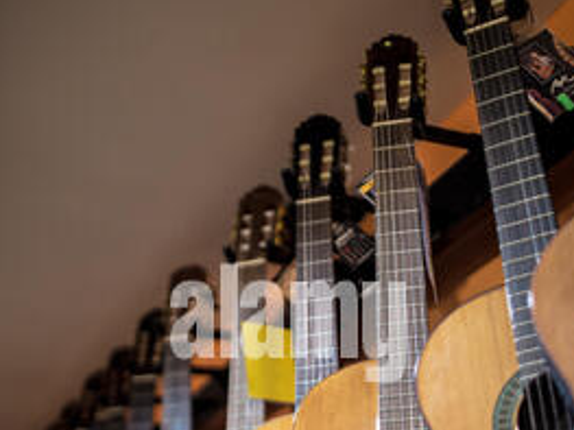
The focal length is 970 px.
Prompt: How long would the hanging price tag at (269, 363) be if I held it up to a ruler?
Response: 0.15m

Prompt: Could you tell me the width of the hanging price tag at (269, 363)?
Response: 0.09m

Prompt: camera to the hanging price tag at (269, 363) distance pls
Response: 1.77m

